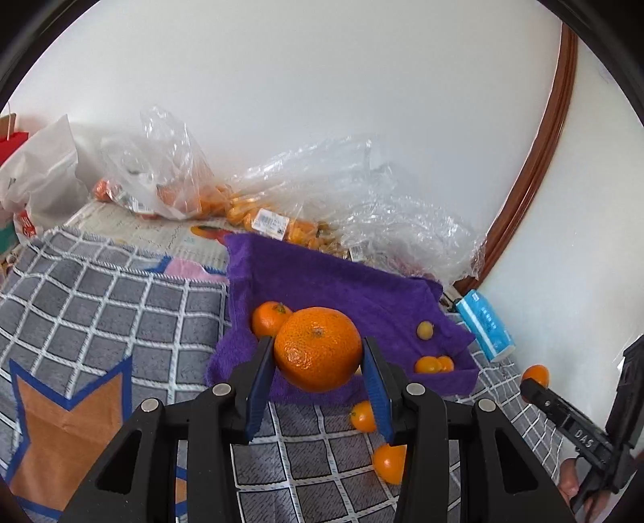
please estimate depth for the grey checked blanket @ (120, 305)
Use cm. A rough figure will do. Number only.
18
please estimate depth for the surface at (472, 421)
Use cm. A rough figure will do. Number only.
6
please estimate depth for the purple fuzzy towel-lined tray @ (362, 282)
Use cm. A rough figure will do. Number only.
39
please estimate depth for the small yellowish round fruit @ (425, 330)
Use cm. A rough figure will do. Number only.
34
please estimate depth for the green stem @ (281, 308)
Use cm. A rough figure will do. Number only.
22
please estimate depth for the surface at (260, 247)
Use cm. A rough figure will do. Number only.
31
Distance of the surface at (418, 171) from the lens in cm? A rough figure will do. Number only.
49
